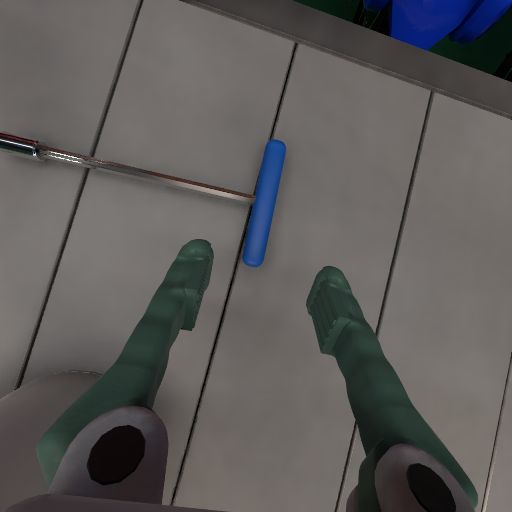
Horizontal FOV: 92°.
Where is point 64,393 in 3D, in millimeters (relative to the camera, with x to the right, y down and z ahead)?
(-138, 99, 178)

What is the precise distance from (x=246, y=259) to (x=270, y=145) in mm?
105

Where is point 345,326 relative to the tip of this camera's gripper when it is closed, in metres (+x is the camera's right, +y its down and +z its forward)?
(0.033, 0.017, -0.034)

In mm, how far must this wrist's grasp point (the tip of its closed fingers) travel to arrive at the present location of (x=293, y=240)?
112

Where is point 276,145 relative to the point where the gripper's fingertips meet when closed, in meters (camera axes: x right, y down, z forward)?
(0.015, -0.112, 0.087)

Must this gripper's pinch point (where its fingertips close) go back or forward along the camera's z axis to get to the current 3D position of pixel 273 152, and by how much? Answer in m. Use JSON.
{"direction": "forward", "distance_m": 0.086}

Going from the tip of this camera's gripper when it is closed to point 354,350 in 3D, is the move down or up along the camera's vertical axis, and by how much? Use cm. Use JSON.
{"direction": "down", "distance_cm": 2.4}

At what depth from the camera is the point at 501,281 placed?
26.0 centimetres

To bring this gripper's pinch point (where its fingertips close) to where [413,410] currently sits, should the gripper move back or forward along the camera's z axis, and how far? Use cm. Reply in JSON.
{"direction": "back", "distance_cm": 6.4}

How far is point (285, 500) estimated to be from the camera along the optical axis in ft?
0.749

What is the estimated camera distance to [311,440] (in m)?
0.233

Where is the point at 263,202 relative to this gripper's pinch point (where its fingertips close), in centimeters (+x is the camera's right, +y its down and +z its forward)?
(0.3, -6.0, 8.3)

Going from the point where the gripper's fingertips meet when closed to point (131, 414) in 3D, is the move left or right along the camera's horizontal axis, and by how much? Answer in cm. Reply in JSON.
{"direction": "left", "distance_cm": 3.0}

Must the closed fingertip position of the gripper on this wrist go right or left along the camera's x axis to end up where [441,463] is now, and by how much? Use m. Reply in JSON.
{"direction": "right", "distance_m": 0.042}

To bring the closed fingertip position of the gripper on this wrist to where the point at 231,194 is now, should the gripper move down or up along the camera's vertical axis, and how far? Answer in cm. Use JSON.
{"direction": "up", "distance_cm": 6.7}

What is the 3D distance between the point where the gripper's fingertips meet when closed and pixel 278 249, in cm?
10.5

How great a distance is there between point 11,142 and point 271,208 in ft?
0.718

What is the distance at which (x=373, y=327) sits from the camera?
0.244 meters

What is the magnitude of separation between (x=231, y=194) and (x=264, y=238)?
4.9 cm

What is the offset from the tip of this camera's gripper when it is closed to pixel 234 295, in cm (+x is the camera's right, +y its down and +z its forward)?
(-2.4, 2.5, 9.6)
